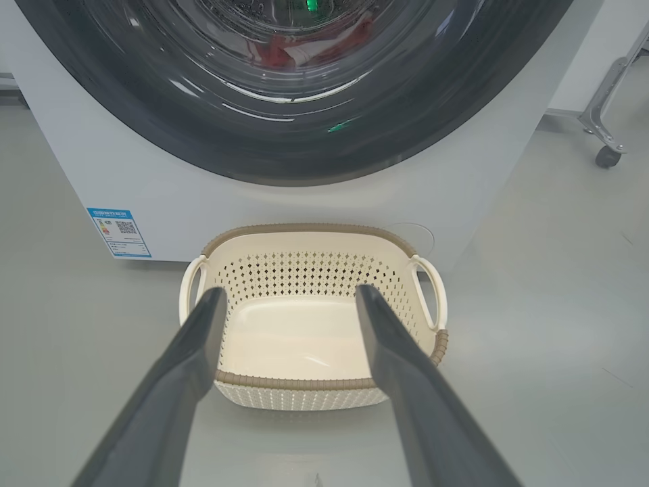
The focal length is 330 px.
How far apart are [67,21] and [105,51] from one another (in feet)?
0.115

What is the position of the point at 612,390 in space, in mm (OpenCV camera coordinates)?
(391, 201, 481)

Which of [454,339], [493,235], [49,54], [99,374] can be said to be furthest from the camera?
[493,235]

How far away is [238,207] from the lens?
42.7cm

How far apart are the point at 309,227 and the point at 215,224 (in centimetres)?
13.2

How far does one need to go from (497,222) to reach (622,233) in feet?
0.864

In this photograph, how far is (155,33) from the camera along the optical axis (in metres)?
0.279

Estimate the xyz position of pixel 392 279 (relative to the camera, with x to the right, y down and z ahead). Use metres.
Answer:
(0.088, 0.048, 0.450)

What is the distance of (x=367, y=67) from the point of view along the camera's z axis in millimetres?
312

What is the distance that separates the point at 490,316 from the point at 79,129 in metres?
0.615

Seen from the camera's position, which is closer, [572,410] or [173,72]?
[173,72]

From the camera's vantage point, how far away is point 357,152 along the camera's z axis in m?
0.327

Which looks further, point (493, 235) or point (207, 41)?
point (493, 235)

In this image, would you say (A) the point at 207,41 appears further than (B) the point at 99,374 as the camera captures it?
No

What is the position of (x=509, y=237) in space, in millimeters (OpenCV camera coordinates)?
(352, -11, 671)

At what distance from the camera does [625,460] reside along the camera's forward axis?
41.8 centimetres

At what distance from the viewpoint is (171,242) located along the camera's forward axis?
476 millimetres

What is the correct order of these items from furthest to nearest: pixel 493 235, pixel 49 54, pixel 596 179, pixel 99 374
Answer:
pixel 596 179
pixel 493 235
pixel 99 374
pixel 49 54

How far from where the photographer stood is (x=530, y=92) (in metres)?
0.332

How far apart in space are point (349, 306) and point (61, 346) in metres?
0.418

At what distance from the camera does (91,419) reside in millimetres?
370

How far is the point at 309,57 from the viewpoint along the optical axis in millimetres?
332

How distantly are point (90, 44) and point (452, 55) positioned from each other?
1.009 ft
